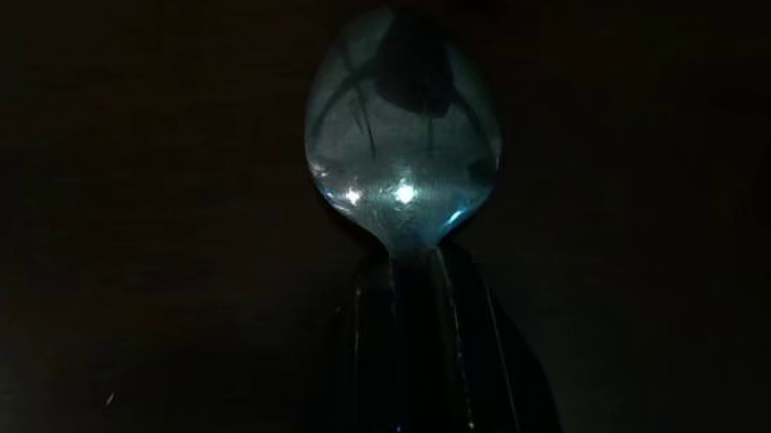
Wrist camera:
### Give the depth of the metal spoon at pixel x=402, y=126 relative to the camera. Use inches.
4 inches.

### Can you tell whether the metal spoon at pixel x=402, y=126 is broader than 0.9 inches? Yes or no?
yes

